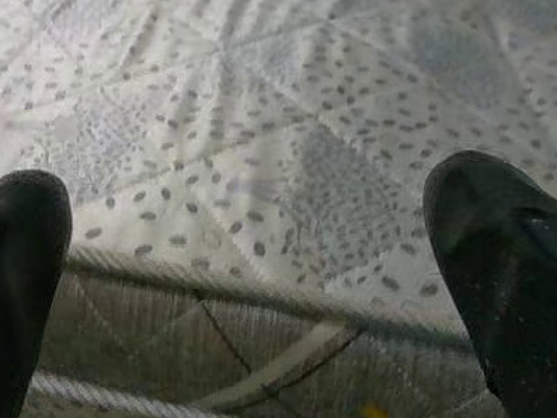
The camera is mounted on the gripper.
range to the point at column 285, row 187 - 30.3 cm
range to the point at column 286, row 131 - 33.8 cm
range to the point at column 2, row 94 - 34.8 cm
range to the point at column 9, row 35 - 40.3 cm
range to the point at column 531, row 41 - 44.3 cm
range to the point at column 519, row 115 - 37.0 cm
